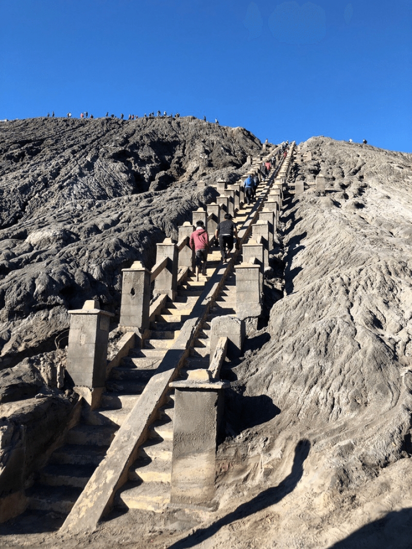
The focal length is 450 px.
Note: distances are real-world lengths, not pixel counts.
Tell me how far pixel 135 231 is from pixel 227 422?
11470 millimetres

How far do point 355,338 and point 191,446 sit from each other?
2611 mm

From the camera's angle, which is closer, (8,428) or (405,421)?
(405,421)

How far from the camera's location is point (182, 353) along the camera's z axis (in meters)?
8.21

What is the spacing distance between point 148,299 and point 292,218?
1072 cm

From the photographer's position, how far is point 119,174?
36531 mm

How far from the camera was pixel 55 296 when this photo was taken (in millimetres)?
12531

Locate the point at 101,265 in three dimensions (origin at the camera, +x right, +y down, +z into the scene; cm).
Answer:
(-330, -29, 1420)

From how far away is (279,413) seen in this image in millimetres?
5867

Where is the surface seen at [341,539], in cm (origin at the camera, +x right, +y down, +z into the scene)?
(119, 233, 395)

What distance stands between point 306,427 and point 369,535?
63.4 inches

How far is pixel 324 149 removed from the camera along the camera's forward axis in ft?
138

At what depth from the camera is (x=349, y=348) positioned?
19.7 feet

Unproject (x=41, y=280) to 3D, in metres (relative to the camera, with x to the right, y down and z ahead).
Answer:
(-4.66, 0.17, 12.69)

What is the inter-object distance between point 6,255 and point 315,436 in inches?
487

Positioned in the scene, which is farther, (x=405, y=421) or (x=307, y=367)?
(x=307, y=367)

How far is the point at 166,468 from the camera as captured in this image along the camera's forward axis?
604cm

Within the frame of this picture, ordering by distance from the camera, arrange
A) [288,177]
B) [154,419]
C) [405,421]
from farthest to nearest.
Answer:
[288,177], [154,419], [405,421]

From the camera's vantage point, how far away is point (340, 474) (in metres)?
4.51

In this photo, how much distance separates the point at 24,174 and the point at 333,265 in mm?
25968

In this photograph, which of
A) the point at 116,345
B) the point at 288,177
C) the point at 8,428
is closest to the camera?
the point at 8,428

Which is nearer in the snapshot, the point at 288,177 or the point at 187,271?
the point at 187,271

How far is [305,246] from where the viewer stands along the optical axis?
13.8m
